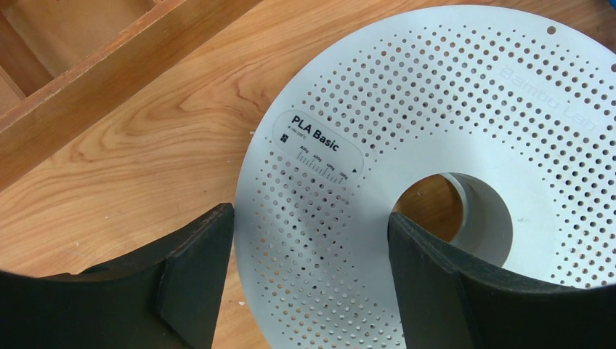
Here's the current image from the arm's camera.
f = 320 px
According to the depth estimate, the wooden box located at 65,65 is 0.201 m from the camera.
